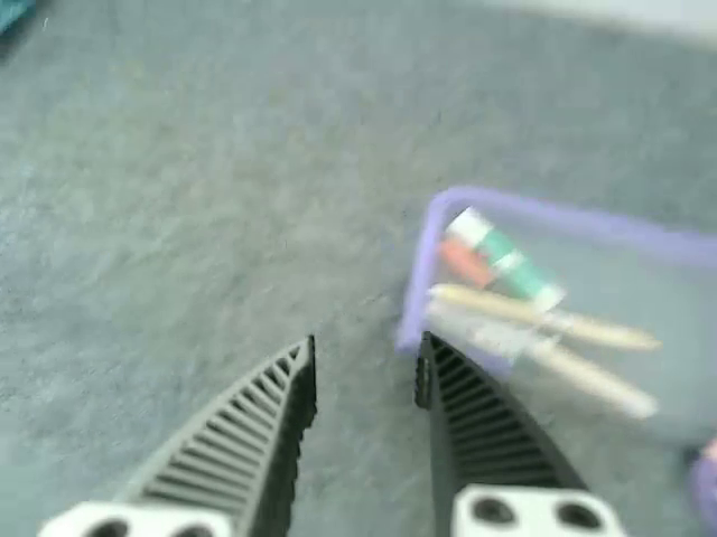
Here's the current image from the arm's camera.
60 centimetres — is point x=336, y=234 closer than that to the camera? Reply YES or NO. YES
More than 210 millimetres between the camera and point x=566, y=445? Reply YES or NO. YES
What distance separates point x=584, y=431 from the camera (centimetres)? Approximately 29.3 centimetres.
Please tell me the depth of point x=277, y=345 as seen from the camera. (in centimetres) 29.6 centimetres, roughly.
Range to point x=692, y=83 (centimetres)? Maybe 41.5 centimetres.
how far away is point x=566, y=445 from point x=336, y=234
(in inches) Just about 7.3 inches.
